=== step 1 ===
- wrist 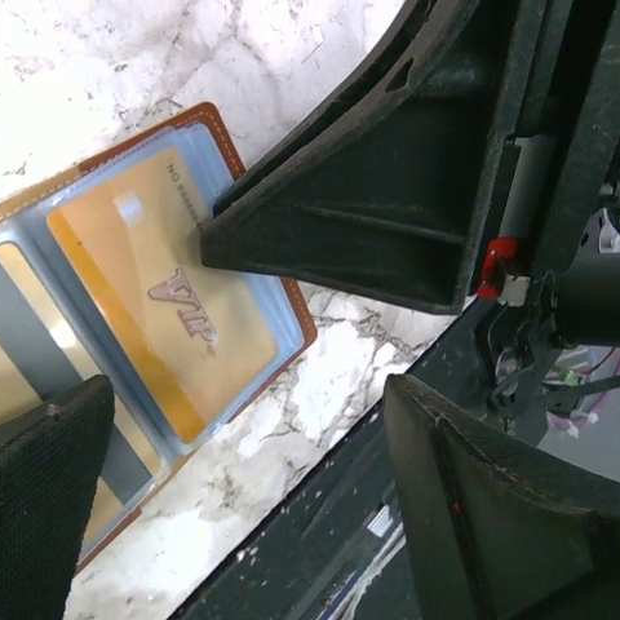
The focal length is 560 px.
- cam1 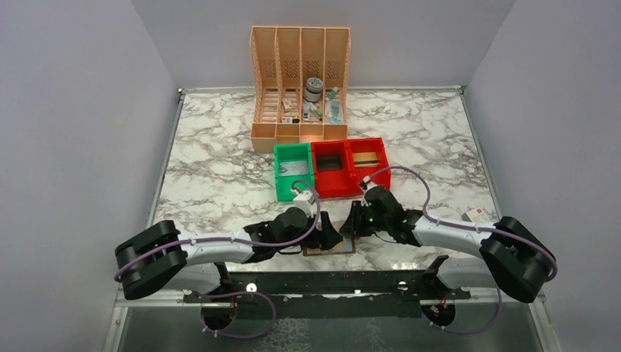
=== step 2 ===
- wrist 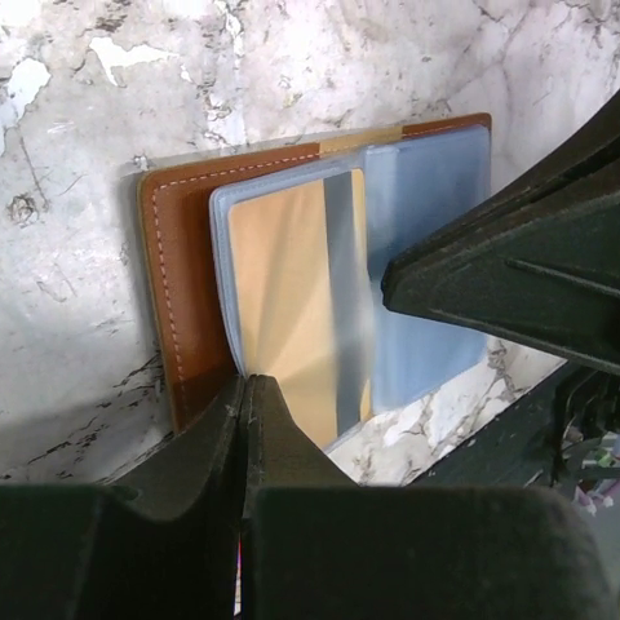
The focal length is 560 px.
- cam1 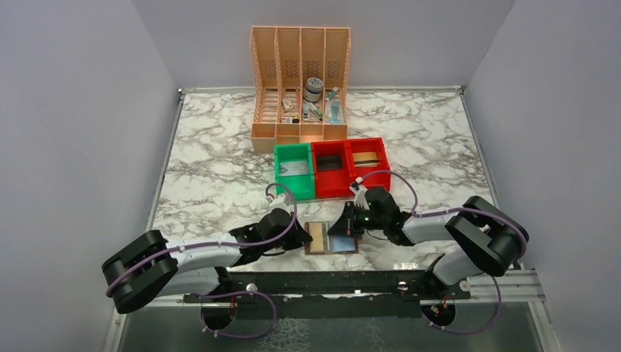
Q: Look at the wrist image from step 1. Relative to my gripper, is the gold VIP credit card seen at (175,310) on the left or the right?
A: left
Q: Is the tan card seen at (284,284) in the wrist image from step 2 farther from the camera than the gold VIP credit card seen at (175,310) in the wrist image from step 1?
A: no
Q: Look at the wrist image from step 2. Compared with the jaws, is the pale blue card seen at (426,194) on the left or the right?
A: right
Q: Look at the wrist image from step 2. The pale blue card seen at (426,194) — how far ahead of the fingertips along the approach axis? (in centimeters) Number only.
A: 7.0
